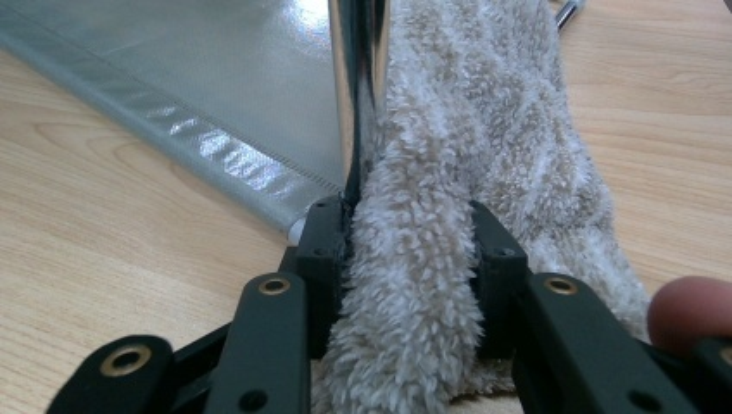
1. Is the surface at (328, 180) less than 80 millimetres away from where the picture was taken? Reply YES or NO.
NO
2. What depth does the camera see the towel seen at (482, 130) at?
about 12.1 centimetres
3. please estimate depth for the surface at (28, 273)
about 13.2 centimetres
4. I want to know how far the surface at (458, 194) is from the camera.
about 9.2 centimetres
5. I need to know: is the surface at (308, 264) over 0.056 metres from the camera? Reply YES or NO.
YES
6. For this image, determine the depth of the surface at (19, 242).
about 14.0 centimetres
